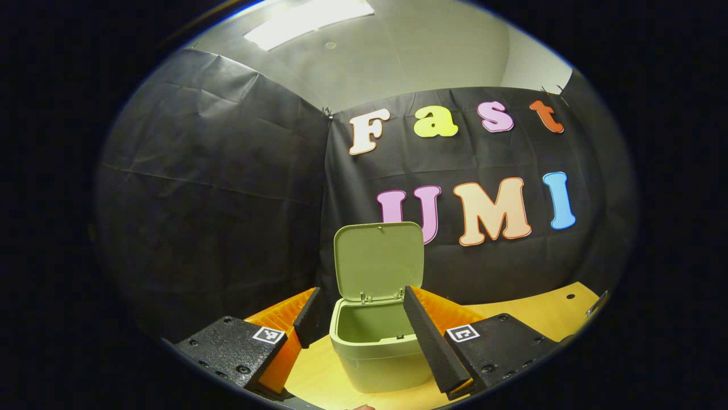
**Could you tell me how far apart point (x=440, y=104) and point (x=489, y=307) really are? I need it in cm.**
116.7 centimetres

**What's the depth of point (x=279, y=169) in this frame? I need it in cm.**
69.5 centimetres

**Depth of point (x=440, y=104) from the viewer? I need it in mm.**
778 millimetres

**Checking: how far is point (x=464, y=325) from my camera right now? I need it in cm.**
6.3 centimetres

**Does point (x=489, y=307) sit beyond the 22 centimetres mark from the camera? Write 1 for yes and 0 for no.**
1

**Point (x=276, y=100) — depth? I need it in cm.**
63.7 centimetres

